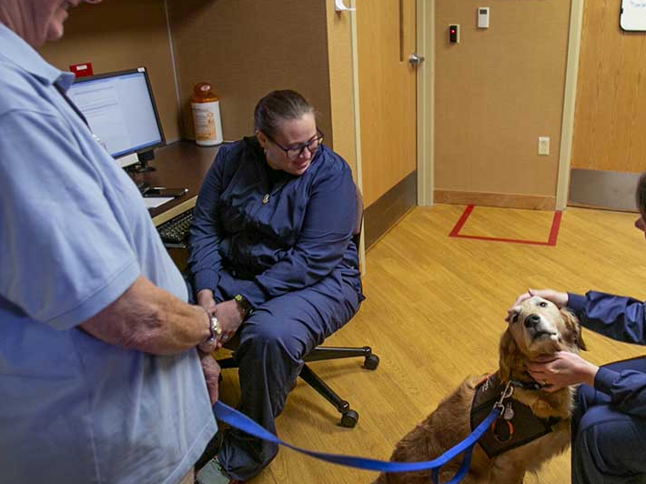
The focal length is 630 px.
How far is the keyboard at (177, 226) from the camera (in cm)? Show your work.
Edge pixels: (185, 211), (185, 246)
True size ≈ 12.2 cm
Apparent size = 246 - 211 = 35 px
Depth = focal length × true size / apparent size = 630 × 12.2 / 35 = 219.6 cm
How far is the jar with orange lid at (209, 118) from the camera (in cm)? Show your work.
Edge pixels: (202, 82), (210, 147)
True size ≈ 30.0 cm
Apparent size = √((210 - 202)² + (147 - 82)²) = 65 px
Depth = focal length × true size / apparent size = 630 × 30.0 / 65 = 290.8 cm
